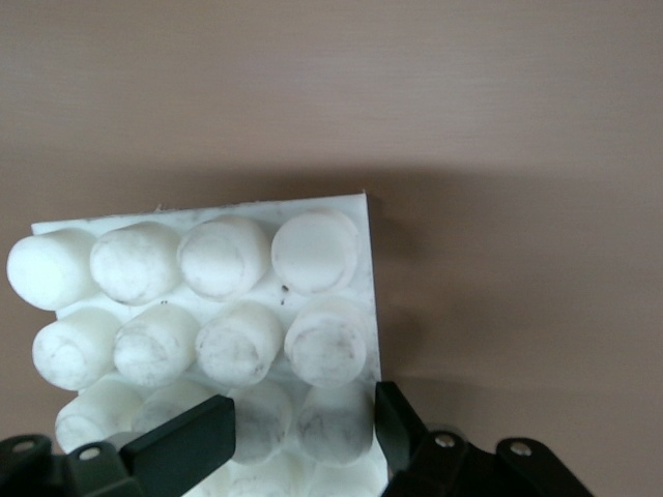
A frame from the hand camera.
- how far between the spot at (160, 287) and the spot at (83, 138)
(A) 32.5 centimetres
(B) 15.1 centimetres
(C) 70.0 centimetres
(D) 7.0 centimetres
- (D) 7.0 centimetres
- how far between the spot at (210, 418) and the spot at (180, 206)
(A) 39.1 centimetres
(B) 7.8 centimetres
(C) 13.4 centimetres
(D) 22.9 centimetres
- (B) 7.8 centimetres
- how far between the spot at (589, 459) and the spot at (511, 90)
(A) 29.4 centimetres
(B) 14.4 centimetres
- (B) 14.4 centimetres
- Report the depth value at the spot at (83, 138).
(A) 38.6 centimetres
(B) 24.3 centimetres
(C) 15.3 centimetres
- (C) 15.3 centimetres
